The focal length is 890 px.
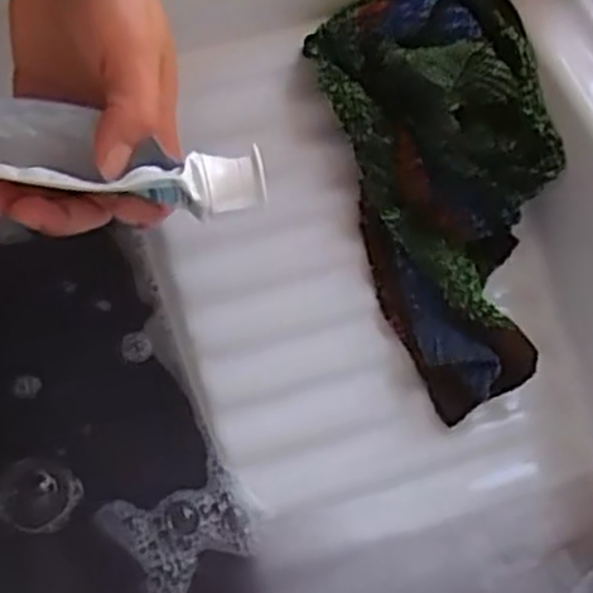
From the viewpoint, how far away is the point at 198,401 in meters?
0.474

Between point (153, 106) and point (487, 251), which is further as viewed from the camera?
point (487, 251)

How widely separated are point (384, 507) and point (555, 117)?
21.9cm

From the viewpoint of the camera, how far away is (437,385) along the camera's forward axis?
1.517ft

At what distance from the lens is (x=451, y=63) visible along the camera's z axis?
0.442 meters

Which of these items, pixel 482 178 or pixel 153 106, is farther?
pixel 482 178

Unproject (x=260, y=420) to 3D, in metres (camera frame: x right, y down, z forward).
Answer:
(-0.019, 0.065, 0.468)

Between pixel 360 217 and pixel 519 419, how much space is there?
0.447ft

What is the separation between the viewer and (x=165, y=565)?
17.12 inches

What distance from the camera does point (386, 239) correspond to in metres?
0.465

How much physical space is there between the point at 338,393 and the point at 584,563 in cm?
15.0

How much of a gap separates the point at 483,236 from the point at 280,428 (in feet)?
0.475

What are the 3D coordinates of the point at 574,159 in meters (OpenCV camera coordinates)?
(0.143, -0.070, 0.457)

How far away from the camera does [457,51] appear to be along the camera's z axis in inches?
17.56

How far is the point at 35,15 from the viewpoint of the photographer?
359 millimetres

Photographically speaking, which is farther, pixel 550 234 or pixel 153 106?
pixel 550 234

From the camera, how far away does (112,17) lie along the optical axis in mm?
333

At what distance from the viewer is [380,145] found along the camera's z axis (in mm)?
461

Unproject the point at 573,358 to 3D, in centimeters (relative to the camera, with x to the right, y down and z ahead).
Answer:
(14.7, 3.3, 47.9)

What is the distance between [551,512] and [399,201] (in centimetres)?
18.0

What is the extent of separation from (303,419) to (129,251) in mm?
142
